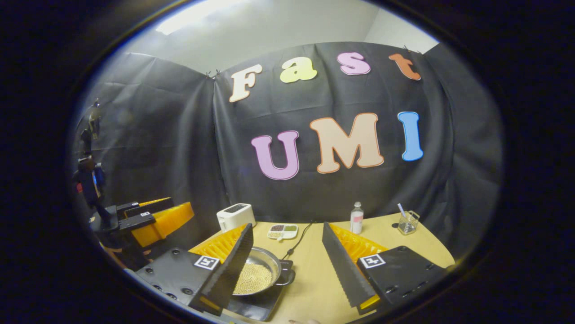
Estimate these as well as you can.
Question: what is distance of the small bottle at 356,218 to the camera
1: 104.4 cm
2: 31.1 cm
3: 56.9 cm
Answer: 3

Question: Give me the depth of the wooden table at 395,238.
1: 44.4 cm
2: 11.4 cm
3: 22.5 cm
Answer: 1

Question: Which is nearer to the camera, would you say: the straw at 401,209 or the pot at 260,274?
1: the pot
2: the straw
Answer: 1

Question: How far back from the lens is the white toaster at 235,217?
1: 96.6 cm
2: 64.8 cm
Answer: 2

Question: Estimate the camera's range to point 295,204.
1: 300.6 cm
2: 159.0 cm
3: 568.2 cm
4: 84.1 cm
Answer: 4

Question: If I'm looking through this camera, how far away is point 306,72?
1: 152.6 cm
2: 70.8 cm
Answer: 2

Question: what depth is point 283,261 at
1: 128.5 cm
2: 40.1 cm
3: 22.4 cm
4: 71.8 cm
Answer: 2

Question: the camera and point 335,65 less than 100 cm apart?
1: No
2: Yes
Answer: 2

